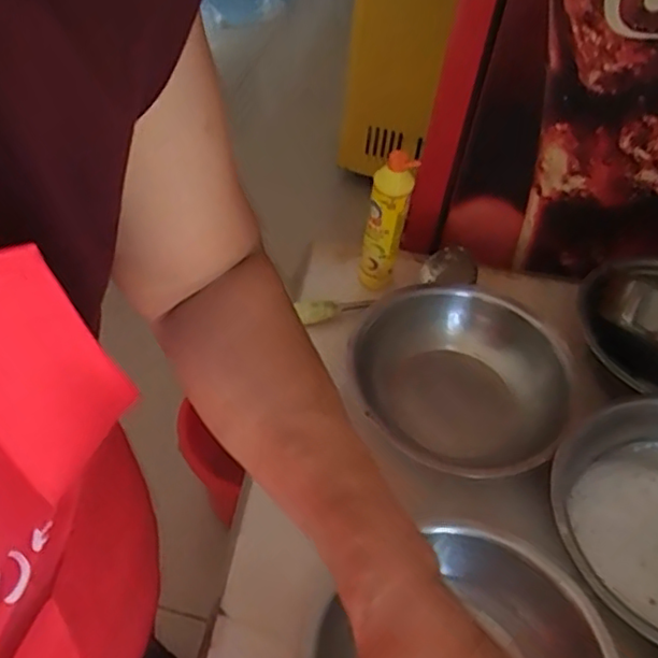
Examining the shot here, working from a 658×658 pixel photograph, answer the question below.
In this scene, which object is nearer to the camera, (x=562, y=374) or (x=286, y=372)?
(x=286, y=372)

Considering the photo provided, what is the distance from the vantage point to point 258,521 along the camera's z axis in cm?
79.7

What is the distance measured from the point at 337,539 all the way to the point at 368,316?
0.79 meters

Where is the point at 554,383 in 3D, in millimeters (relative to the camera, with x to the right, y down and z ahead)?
(311, 75, 929)

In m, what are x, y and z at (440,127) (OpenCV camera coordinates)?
(0.177, -0.320, 1.069)

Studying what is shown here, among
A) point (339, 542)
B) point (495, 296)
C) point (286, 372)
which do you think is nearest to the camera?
point (339, 542)

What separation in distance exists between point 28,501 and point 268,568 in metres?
0.55

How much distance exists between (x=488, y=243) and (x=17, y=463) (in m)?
1.05

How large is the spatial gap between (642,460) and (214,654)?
23.15 inches

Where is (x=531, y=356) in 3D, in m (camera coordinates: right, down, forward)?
(0.289, 0.039, 0.960)

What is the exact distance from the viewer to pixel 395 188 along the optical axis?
95.1 centimetres

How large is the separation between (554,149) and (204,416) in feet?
2.67

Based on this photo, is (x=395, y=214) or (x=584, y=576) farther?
(x=395, y=214)

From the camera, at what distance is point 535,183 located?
106.6cm

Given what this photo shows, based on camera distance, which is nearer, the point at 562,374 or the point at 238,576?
the point at 238,576

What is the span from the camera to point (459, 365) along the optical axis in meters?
1.00

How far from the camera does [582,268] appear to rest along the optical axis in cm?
112.8

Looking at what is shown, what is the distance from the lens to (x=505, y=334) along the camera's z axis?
3.251ft

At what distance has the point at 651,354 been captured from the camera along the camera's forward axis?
885 mm

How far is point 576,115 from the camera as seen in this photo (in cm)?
96.1

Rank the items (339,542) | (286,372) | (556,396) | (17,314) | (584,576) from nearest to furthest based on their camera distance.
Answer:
1. (17,314)
2. (339,542)
3. (286,372)
4. (584,576)
5. (556,396)

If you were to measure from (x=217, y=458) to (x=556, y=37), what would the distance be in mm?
812

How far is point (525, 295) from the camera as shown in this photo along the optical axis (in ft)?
3.44
